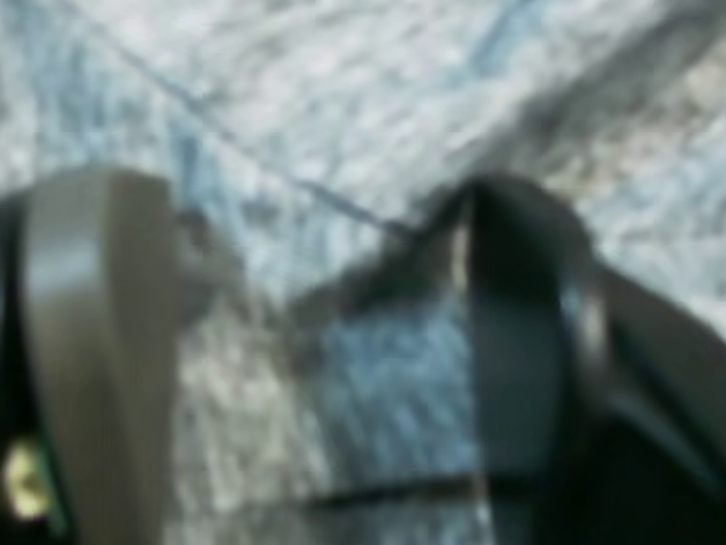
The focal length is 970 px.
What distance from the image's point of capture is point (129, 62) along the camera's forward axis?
122mm

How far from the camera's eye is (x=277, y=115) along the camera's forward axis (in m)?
0.122

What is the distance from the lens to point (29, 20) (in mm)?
122

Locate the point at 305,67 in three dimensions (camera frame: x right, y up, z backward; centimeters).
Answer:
(-0.8, 2.6, -12.5)

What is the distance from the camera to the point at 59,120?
0.120 meters

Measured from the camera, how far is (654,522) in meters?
0.080

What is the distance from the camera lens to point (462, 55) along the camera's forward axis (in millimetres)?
126

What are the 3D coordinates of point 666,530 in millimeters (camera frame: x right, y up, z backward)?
(24, -21, -78)

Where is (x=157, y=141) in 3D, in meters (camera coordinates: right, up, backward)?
(-0.026, 0.016, -0.120)

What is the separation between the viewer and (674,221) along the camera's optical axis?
5.15 inches

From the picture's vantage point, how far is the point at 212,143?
12.0 cm

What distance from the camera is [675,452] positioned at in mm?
76

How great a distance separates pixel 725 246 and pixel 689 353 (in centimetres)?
5.0

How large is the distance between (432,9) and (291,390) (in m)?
0.053
